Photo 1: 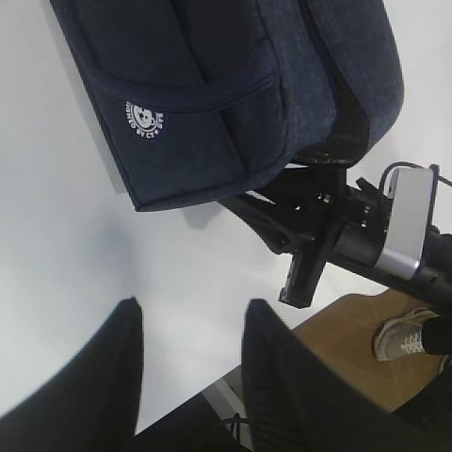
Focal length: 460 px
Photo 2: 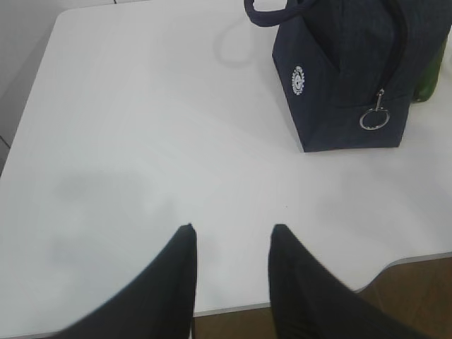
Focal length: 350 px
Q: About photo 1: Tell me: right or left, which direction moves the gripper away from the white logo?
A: right
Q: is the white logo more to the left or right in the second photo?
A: right
